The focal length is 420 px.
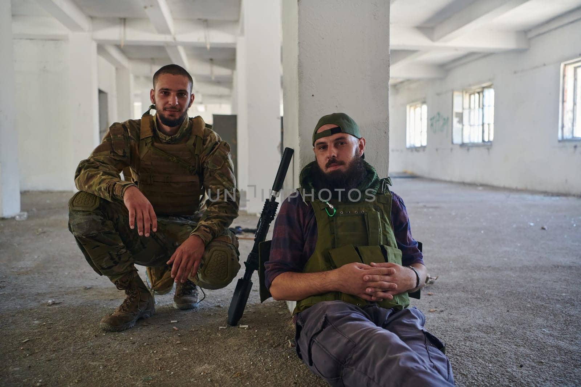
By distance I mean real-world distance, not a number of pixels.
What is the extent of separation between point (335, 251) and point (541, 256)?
270 cm

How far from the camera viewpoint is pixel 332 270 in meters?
1.50

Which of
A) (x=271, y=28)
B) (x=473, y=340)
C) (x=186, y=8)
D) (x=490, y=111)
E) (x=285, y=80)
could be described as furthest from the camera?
(x=490, y=111)

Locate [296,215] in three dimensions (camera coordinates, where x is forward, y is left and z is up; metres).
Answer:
(1.63, -0.02, -0.08)

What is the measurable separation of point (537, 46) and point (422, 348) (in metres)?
9.82

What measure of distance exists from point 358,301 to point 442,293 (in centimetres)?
130

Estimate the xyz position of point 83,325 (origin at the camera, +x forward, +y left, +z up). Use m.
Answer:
(2.05, 1.00, -0.64)

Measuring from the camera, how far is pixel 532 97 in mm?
9164

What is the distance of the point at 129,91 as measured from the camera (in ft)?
41.8

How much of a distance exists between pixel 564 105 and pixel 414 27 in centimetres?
345

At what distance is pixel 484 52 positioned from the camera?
32.9 feet

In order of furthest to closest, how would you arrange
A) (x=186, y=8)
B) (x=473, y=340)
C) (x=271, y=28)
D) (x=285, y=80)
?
(x=186, y=8), (x=271, y=28), (x=285, y=80), (x=473, y=340)

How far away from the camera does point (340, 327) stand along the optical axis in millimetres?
1363

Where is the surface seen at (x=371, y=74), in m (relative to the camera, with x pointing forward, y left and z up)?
(2.03, -0.39, 0.57)

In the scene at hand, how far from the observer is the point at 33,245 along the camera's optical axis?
397 centimetres

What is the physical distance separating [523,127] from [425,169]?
513 centimetres

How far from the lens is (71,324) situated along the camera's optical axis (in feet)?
6.77

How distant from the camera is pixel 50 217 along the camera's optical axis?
5750mm

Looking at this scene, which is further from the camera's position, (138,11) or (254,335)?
(138,11)

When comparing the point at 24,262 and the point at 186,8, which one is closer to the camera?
the point at 24,262

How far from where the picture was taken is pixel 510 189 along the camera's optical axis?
387 inches

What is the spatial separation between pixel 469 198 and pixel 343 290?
23.5ft

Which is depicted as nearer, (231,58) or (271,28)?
(271,28)
